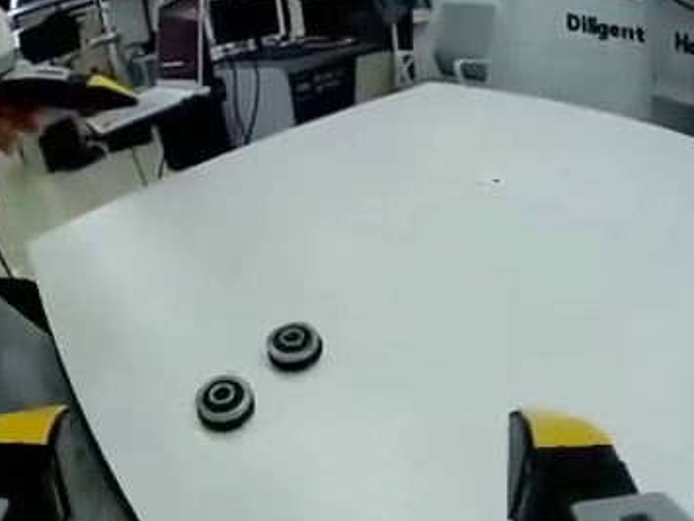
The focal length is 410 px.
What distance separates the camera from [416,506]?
224 mm

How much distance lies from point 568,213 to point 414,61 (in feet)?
7.549

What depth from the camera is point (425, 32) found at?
2.306 metres

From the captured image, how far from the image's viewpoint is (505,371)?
0.306 meters

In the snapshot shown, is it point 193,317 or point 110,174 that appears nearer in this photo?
point 193,317

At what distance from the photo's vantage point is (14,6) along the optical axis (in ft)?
11.152

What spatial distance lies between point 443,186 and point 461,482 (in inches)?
17.01

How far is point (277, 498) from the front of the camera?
0.763 feet

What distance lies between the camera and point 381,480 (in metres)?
0.241

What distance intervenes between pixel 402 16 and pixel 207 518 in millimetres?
2639

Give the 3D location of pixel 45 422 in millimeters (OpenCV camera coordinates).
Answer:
(-76, 46, 82)

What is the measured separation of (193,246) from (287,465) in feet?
1.061

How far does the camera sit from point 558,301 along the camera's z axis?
1.195 feet

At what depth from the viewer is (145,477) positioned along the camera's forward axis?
0.238 meters

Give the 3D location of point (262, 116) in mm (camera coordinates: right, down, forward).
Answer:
(-478, -836, 2251)

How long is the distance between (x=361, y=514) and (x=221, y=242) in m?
0.366

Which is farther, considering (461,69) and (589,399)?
(461,69)

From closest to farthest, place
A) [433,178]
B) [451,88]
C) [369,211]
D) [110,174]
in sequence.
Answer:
1. [369,211]
2. [433,178]
3. [451,88]
4. [110,174]

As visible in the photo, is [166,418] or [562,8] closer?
[166,418]

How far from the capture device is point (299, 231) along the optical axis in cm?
50.5

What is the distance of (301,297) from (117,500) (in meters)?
0.251

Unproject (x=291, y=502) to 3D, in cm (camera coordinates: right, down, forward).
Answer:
(-2.9, 15.5, 23.0)

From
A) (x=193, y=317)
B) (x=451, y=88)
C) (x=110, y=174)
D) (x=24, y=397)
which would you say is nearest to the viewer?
(x=24, y=397)
